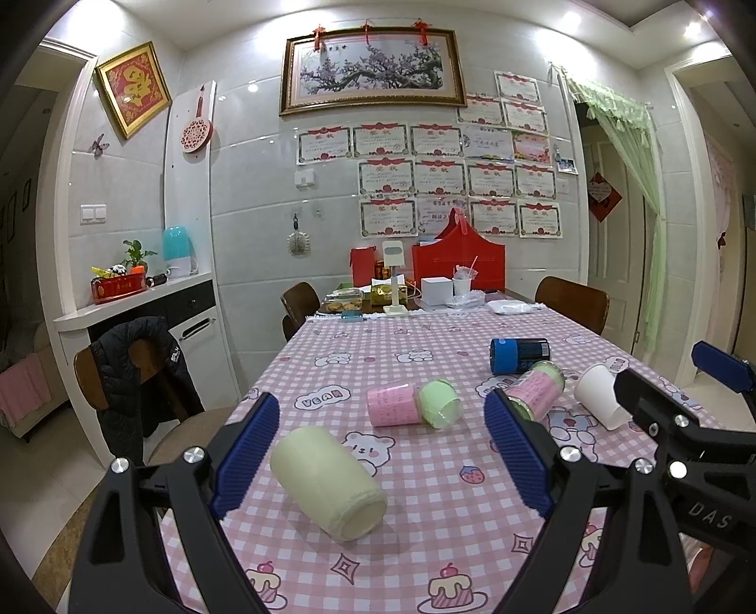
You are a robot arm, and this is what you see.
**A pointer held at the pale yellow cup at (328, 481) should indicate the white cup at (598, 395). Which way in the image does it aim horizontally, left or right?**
right

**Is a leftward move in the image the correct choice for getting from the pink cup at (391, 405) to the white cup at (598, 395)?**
no

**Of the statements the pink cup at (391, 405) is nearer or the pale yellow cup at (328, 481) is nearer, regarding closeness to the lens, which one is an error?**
the pink cup is nearer

